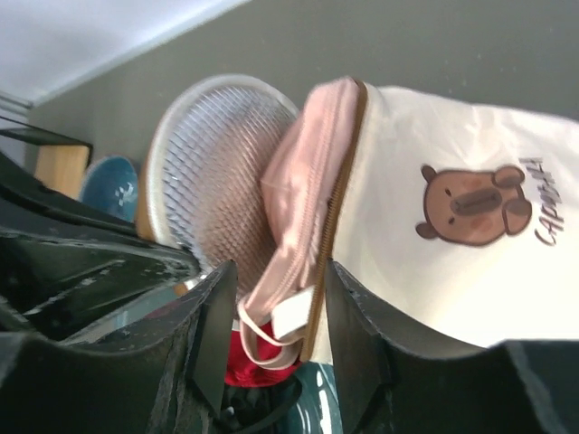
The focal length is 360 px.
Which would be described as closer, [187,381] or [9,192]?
[187,381]

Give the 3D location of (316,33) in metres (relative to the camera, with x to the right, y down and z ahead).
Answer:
(0.033, -0.234, 0.440)

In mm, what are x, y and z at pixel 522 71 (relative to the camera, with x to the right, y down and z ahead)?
(215, -137, 324)

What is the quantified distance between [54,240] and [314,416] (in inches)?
12.60

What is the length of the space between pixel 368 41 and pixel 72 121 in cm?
59.0

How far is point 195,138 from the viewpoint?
0.191 meters

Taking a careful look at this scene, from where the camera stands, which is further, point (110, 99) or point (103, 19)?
point (110, 99)

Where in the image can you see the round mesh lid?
(213, 154)

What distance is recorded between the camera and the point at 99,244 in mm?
163

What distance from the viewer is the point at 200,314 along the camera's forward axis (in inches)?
3.55

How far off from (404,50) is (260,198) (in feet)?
0.896

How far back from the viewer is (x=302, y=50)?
1.464 ft

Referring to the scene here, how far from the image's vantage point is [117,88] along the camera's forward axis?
2.074 ft

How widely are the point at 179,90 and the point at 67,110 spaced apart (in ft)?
1.039

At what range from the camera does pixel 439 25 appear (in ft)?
1.203

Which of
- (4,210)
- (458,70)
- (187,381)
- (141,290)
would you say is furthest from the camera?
(458,70)

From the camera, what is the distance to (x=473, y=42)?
348mm

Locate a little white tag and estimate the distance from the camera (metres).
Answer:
(291, 317), 0.204 metres

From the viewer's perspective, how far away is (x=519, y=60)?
0.326 m
